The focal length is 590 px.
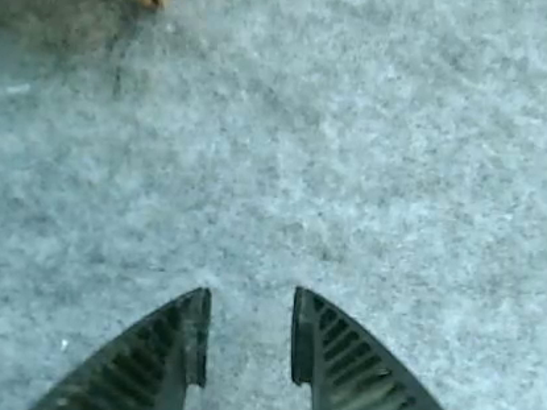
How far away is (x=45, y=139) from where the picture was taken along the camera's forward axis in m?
0.130

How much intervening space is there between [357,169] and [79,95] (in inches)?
2.60

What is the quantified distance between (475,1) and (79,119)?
101 millimetres

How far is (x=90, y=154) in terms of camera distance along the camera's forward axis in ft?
0.432

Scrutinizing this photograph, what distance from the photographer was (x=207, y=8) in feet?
0.455

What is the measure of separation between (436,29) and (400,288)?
0.211ft

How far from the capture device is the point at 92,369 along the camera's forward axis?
95 mm

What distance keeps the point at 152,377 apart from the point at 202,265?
40mm

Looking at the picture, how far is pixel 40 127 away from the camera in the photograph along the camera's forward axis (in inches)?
5.13

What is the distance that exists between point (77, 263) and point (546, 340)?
0.365ft

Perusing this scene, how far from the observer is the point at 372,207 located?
0.462 ft

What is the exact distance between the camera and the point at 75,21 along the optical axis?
5.27 inches

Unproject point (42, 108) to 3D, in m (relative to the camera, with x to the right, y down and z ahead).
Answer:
(-0.051, -0.021, 0.131)

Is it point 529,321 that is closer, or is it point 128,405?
point 128,405

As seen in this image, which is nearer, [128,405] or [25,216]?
[128,405]

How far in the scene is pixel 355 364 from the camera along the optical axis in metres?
0.104

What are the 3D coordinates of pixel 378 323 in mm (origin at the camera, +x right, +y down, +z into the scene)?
(25, 28, 139)

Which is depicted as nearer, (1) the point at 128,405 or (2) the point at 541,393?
(1) the point at 128,405

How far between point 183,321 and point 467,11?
10.3 cm

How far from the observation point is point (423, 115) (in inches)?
5.71

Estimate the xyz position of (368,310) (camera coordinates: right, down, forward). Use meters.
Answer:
(0.022, 0.025, 0.139)
